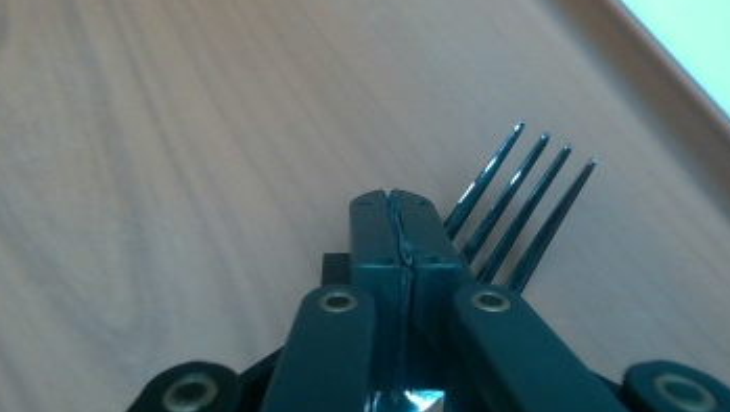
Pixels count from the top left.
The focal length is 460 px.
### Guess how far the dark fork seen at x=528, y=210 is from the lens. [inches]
4.5 inches.

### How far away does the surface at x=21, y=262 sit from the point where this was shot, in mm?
113 millimeters.

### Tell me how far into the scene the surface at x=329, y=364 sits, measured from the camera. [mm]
56 millimeters.

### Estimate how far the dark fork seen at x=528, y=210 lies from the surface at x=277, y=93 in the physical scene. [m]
0.073 meters.

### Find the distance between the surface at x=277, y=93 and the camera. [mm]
125 millimeters.

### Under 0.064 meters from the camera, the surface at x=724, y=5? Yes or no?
No.

